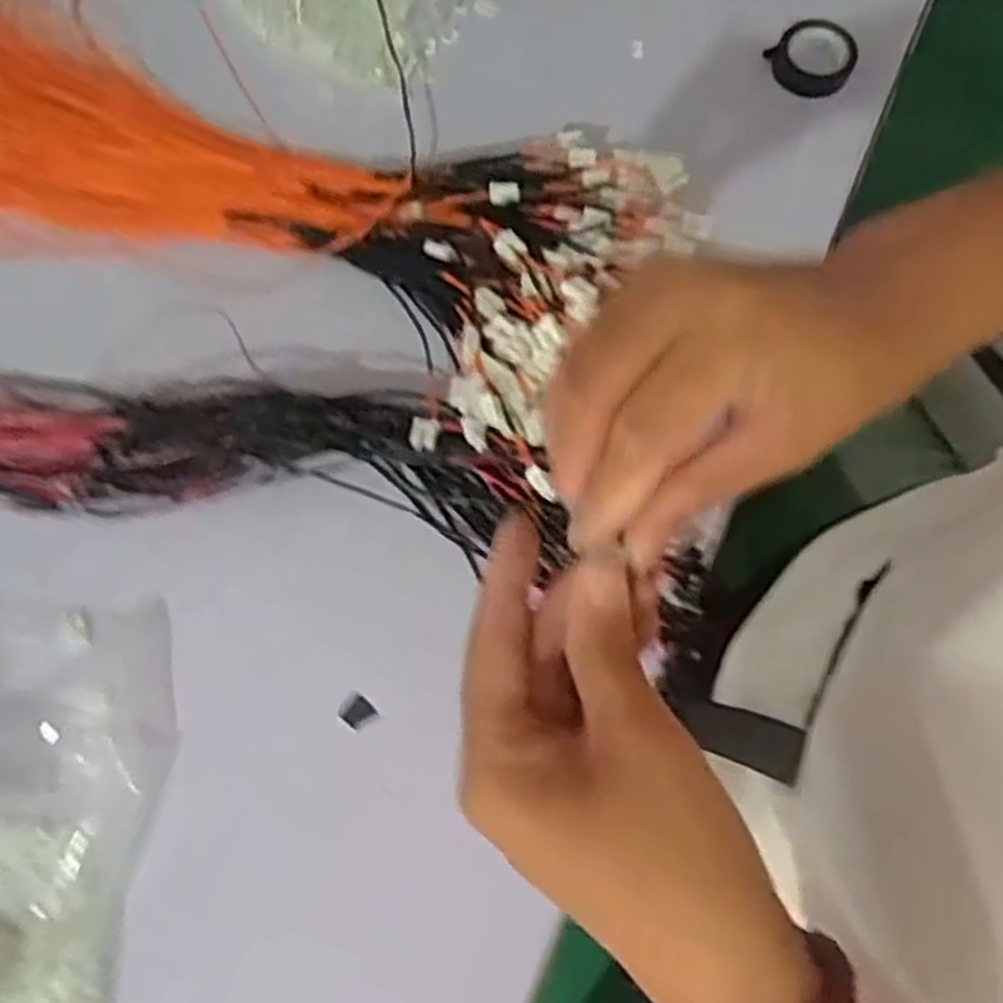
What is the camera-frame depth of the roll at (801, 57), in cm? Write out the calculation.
Edge pixels: (762, 56), (859, 56)
Actual span across the line of sight ≈ 7.2 cm
Span in pixels = 859 − 762 = 97 px
Focal length ≈ 900 px
Distance = focal length × actual span / span in pixels = 900 × 7.2 / 97 = 66.8 cm
